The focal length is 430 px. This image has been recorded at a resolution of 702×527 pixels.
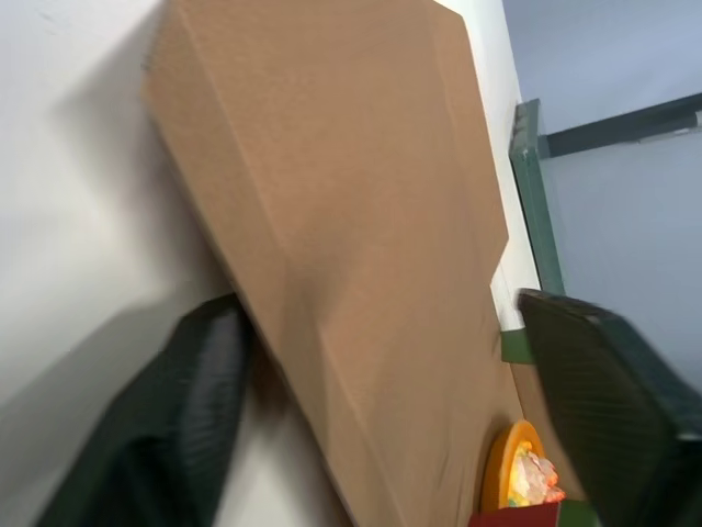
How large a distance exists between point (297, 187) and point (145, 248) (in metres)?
0.037

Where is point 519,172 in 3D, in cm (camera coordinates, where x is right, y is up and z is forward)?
(19.7, 10.7, 51.0)

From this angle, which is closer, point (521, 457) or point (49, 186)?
point (49, 186)

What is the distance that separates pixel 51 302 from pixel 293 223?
0.050m

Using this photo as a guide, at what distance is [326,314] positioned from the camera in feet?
0.364

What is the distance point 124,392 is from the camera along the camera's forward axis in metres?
0.062

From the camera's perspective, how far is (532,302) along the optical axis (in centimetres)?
9.7

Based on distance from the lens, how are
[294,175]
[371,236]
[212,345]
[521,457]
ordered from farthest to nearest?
[521,457], [371,236], [294,175], [212,345]

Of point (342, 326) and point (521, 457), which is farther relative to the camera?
point (521, 457)

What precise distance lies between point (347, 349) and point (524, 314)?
0.155 ft

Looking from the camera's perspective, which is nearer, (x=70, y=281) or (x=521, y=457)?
(x=70, y=281)

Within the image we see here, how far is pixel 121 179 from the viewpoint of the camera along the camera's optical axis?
0.270 ft

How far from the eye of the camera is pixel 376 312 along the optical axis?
0.137 meters

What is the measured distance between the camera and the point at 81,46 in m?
0.079

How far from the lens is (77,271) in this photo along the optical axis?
0.249ft

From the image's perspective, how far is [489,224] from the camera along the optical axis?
31.5cm

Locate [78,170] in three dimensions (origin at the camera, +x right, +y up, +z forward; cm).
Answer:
(-5.0, 1.7, 7.8)

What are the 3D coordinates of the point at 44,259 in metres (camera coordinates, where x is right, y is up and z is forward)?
(-0.052, 0.001, 0.072)

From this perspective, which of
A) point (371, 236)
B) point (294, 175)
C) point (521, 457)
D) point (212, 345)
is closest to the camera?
point (212, 345)

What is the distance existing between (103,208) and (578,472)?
0.100 m

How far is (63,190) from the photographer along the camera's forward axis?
7.5cm

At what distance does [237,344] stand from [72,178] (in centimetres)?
4.2
